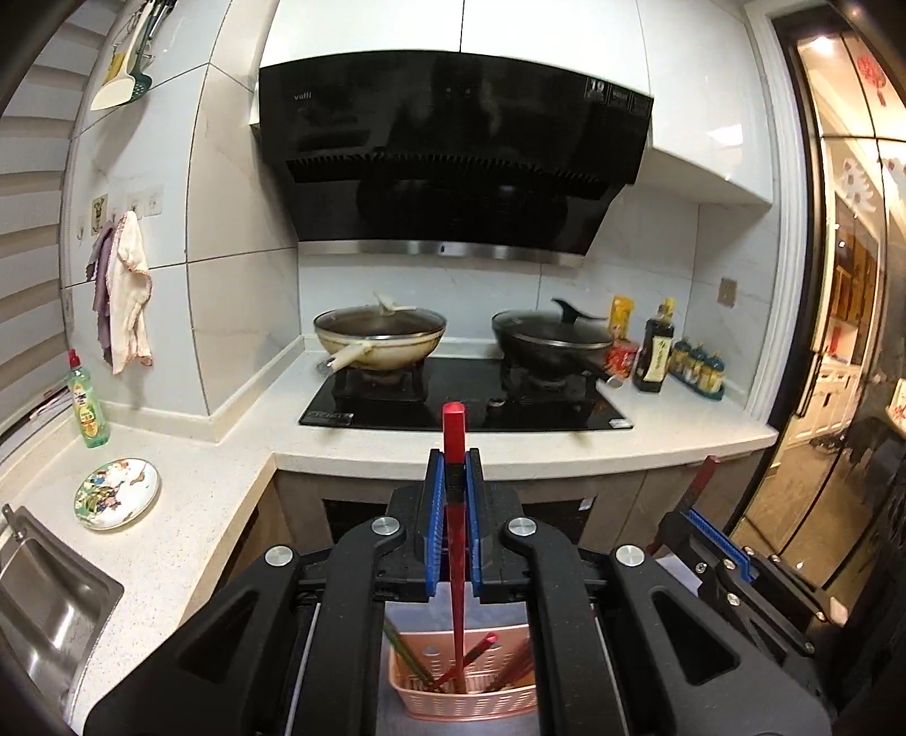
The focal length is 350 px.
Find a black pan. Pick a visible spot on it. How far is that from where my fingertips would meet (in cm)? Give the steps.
Where the fingertips would meet: pixel (453, 458), depth ≈ 13.1 cm
Black pan: pixel (558, 346), depth ≈ 73.7 cm
Ahead = object depth - fingertip depth = 73.7 - 13.1 = 60.6 cm
Right of the fingertips ≈ 22.8 cm
Down from the fingertips ≈ -8.1 cm
Total distance = sqrt(ahead^2 + right^2 + down^2) = sqrt(60.6^2 + 22.8^2 + (-8.1)^2) = 65.3 cm
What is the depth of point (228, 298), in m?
0.623
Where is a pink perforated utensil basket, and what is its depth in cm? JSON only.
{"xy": [432, 647], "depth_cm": 24.4}
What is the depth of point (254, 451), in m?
0.573
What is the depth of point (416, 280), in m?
1.068
